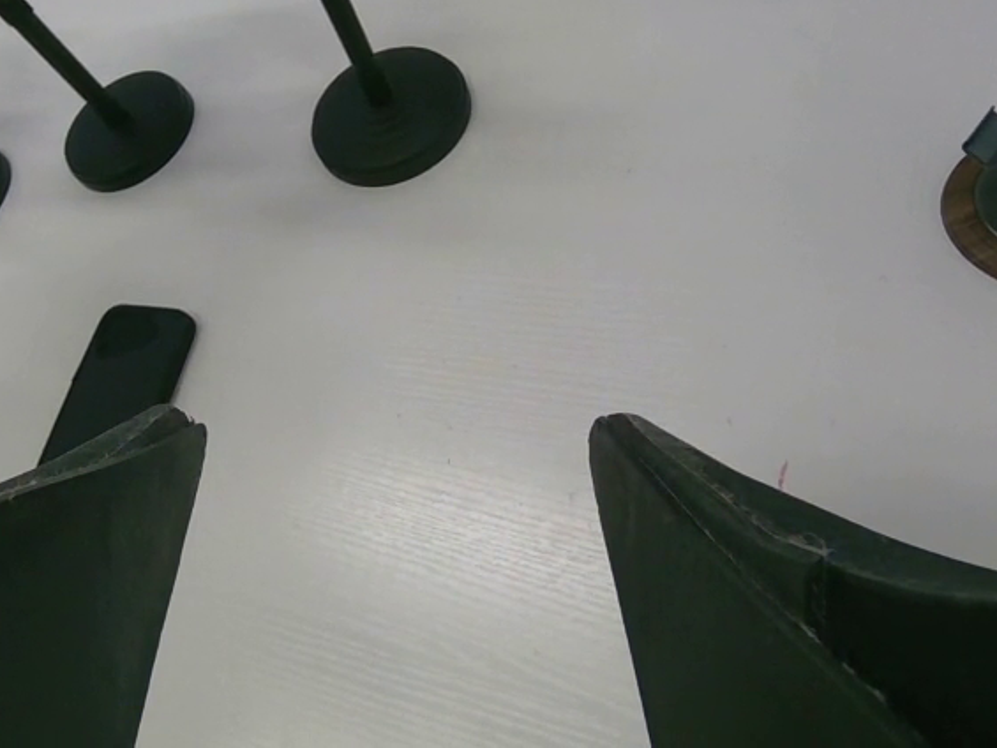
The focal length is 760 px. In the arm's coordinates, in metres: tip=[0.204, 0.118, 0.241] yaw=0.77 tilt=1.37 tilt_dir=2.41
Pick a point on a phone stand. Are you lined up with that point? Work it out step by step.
Phone stand: at (392, 113)
Where the gripper would land if it went straight down: (571, 591)
Error right in the picture ≈ -0.086 m
Error up in the picture ≈ 0.303 m
Picture right, in the arm's axes = (cos(yaw), sin(yaw)) = (cos(0.77), sin(0.77)) = (0.718, 0.696)
Picture up, in the arm's axes = (-sin(yaw), cos(yaw)) = (-0.696, 0.718)
Move = error right × picture right + error up × picture up = -0.086 × (0.718, 0.696) + 0.303 × (-0.696, 0.718) = (-0.273, 0.158) m
Target = tip + move = (0.204, 0.118) + (-0.273, 0.158) = (-0.069, 0.276) m
Distance to move = √((-0.273)² + 0.158²) = 0.315 m
Lined up (within 0.02 m)? 0.315 ≥ 0.02, so no
